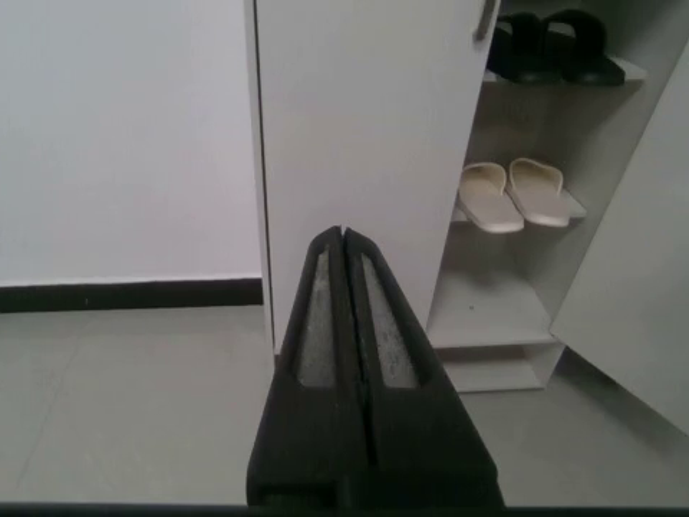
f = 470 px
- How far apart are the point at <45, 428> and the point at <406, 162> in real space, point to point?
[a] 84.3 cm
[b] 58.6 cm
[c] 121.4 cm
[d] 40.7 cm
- a
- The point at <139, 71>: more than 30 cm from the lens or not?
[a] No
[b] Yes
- b
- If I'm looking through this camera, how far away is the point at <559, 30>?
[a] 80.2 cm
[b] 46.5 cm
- a
